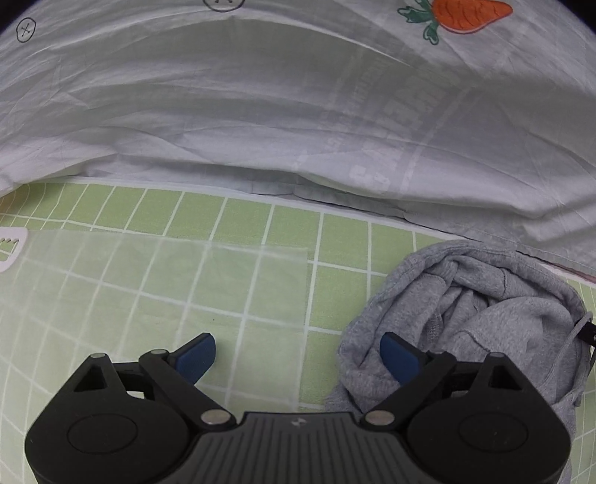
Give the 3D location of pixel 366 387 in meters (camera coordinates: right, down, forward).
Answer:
(0.034, 0.058, 0.127)

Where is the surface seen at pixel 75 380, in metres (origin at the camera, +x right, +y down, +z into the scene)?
(-0.075, 0.037, 0.066)

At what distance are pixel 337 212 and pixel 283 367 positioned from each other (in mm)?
124

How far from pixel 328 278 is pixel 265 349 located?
0.063 metres

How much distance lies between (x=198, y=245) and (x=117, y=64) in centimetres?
16.1

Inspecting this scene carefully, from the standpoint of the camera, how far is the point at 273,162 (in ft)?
0.649

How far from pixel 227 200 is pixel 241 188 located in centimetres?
1.6

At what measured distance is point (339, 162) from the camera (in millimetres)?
194

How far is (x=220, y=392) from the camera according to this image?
14.4 cm

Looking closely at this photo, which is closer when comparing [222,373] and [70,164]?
[222,373]

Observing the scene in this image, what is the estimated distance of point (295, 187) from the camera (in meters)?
0.212

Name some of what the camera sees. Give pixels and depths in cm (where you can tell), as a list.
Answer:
- clear plastic sheet (167, 282)
- green grid mat (340, 298): 17.9 cm
- crumpled grey hooded sweatshirt (495, 317): 13.4 cm

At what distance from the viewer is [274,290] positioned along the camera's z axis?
0.177 m

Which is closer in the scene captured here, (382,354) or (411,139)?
(382,354)

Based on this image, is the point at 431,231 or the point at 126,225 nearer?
the point at 126,225

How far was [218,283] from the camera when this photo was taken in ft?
0.579

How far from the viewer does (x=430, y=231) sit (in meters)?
0.215

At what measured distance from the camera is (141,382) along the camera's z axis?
0.082m
